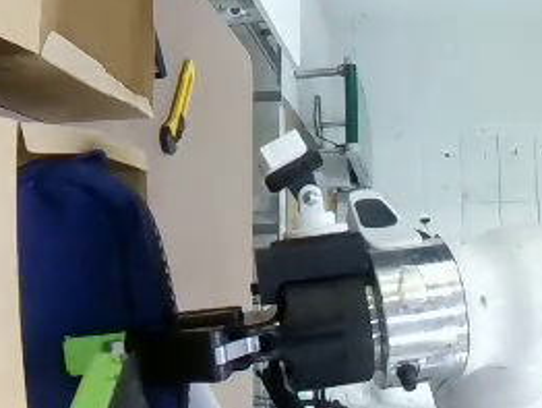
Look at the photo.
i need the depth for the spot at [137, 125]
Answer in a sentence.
The spot at [137, 125] is at a depth of 29 inches.
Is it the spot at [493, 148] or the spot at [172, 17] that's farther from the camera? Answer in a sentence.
Measured from the camera, the farther of the spot at [493, 148] and the spot at [172, 17] is the spot at [493, 148].
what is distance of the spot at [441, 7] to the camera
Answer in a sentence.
The z-distance from the camera to the spot at [441, 7] is 147 inches.
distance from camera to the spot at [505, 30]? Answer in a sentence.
The spot at [505, 30] sits 148 inches from the camera.
